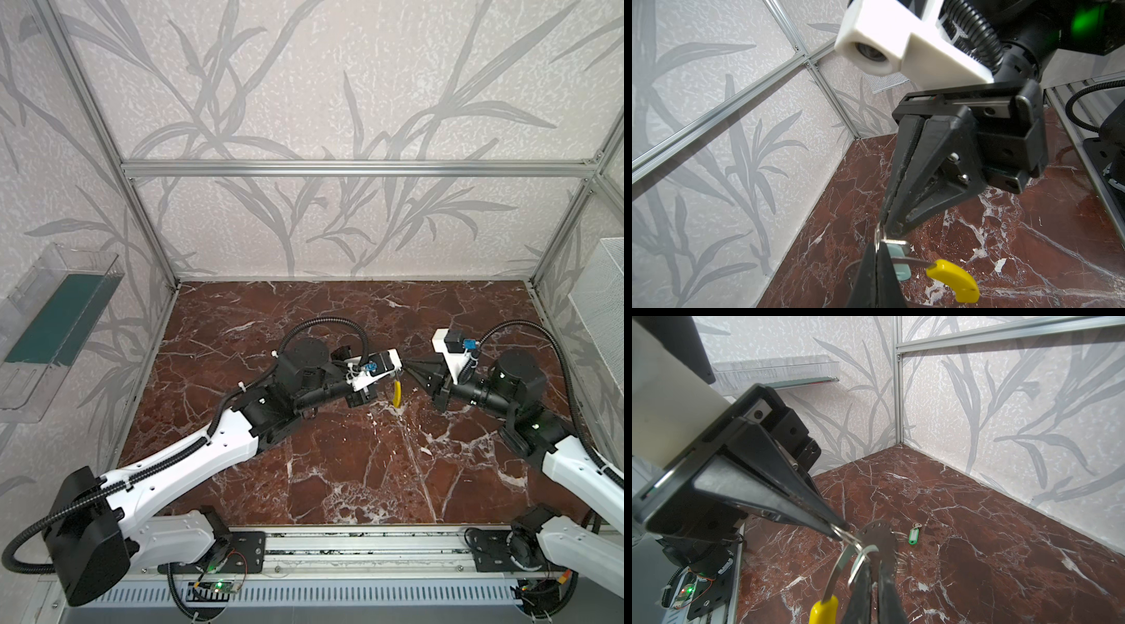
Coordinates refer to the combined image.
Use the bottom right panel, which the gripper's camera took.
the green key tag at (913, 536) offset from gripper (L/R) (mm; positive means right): 107
